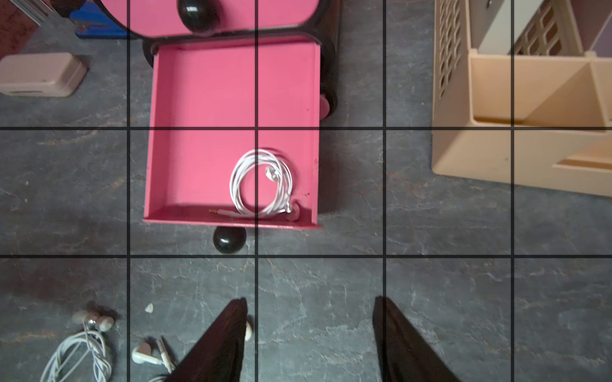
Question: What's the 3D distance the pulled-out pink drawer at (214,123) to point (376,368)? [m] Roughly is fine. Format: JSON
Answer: {"value_m": 0.27}

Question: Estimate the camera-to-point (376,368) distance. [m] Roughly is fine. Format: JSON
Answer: {"value_m": 0.21}

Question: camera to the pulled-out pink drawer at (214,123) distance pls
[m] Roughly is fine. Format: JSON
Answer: {"value_m": 0.25}

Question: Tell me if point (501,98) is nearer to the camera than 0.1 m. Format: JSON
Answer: {"value": false}

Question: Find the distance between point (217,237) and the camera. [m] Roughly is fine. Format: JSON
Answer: {"value_m": 0.22}

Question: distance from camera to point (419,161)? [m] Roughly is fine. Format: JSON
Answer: {"value_m": 0.26}

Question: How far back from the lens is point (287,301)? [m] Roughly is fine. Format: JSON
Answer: {"value_m": 0.24}

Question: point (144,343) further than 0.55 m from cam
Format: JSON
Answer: {"value": false}

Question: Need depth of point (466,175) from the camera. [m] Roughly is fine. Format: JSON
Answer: {"value_m": 0.24}

